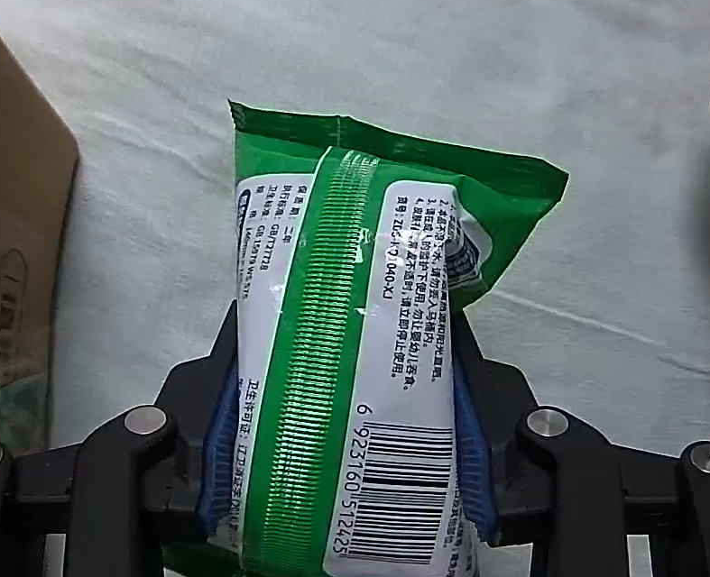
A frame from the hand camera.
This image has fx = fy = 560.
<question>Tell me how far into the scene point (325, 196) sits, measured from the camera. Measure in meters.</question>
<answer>about 0.096 m</answer>
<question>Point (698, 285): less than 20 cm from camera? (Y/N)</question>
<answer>Y</answer>
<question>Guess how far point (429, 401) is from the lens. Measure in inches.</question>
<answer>about 3.4 in</answer>
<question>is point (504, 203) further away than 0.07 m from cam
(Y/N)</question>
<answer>Y</answer>
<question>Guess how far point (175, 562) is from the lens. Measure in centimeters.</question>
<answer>about 8.5 cm</answer>
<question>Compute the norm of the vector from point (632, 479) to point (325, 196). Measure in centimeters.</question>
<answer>about 6.9 cm</answer>
